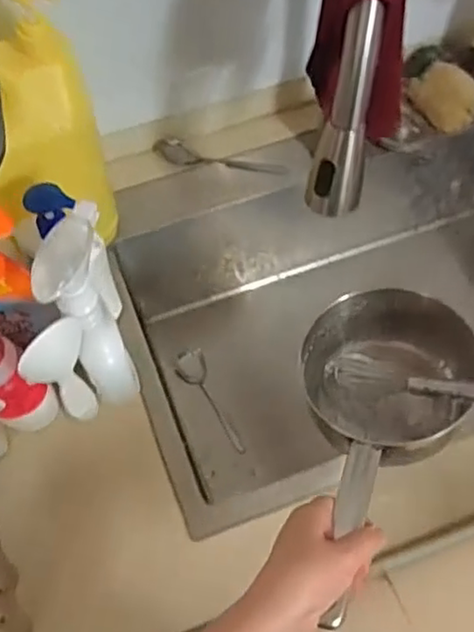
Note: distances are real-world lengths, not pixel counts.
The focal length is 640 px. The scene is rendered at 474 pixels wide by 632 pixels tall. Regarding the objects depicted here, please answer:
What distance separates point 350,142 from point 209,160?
1.176 feet

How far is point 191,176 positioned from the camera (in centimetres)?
89.0

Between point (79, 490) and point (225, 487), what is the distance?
28.6 centimetres

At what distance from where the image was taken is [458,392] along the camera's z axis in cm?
54.5

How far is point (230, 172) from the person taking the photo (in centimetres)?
90.3

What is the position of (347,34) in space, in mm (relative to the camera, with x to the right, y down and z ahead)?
(83, -212, 496)

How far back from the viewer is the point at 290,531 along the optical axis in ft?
1.534

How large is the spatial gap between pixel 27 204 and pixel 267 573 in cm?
38.6

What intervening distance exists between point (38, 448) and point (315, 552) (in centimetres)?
34.5

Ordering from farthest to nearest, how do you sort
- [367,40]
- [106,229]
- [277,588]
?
[106,229] → [367,40] → [277,588]

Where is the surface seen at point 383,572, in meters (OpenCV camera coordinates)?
(0.324, 0.569, 1.422)

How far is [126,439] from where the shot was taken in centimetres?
67.7

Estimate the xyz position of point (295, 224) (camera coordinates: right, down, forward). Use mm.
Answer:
(86, -136, 965)

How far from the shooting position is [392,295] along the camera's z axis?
2.059ft

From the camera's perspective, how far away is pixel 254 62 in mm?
801

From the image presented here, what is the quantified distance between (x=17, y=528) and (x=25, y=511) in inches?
0.70

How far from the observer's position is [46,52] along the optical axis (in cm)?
58.6

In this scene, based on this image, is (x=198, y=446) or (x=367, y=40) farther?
(x=198, y=446)

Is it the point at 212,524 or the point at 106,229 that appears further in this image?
the point at 106,229

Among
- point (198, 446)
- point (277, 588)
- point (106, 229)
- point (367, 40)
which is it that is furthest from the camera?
point (198, 446)

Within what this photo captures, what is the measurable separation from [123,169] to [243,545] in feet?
1.647

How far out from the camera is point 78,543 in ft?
2.036
